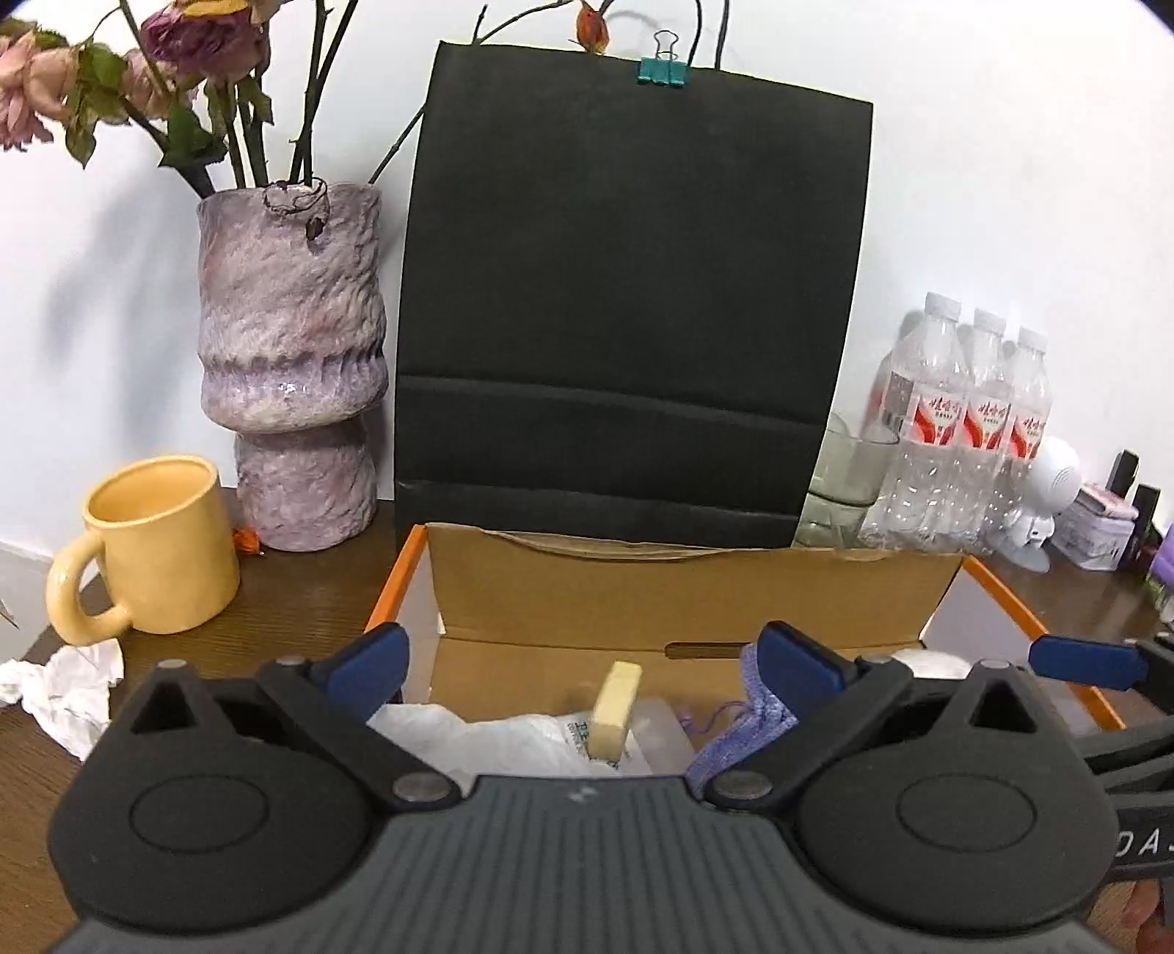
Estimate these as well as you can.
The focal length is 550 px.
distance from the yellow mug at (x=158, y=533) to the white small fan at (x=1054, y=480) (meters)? 0.706m
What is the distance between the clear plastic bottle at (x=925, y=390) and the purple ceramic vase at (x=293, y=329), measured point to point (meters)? 0.445m
